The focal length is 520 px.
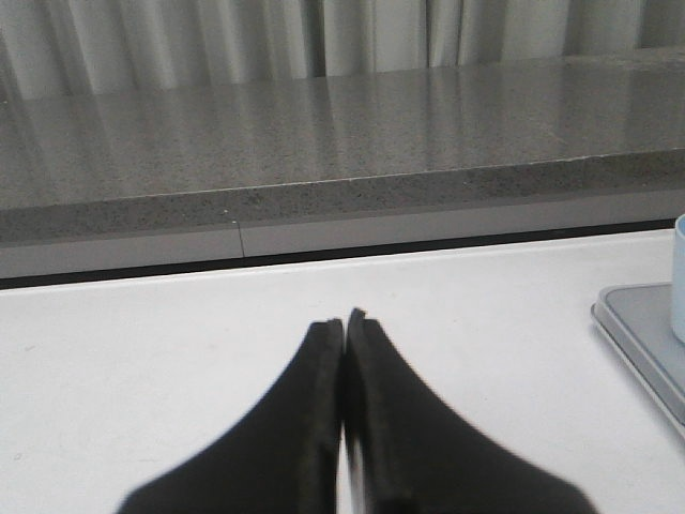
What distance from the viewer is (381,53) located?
43.47 inches

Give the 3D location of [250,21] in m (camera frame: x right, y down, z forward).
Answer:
(-0.188, -0.429, 1.073)

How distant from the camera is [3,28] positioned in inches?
40.66

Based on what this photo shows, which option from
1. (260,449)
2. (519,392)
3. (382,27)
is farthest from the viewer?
(382,27)

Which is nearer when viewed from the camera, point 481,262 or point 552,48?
point 481,262

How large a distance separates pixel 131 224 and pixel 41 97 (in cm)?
74.2

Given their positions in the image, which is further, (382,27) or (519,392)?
(382,27)

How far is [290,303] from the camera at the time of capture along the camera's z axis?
1.697 ft

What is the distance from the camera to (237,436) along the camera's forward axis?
0.070 metres

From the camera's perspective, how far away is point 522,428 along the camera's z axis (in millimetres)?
359

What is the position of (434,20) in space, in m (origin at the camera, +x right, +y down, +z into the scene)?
(0.185, -0.434, 1.080)

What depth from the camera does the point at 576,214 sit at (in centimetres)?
59.1

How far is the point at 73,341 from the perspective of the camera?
1.595 feet

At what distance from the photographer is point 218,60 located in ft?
3.619

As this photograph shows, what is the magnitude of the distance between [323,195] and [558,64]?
2.302 ft

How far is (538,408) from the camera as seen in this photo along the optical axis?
37.4 centimetres

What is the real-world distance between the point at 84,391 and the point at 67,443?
0.055 meters

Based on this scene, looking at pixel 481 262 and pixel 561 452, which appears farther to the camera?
pixel 481 262

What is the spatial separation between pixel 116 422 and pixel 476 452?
0.389 meters

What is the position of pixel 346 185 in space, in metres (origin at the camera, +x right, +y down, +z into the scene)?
(0.003, -0.049, 0.544)

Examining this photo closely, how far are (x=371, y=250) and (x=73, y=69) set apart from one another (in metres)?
0.865

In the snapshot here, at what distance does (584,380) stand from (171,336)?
1.141ft

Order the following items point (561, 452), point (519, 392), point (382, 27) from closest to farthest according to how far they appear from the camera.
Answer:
point (561, 452) → point (519, 392) → point (382, 27)
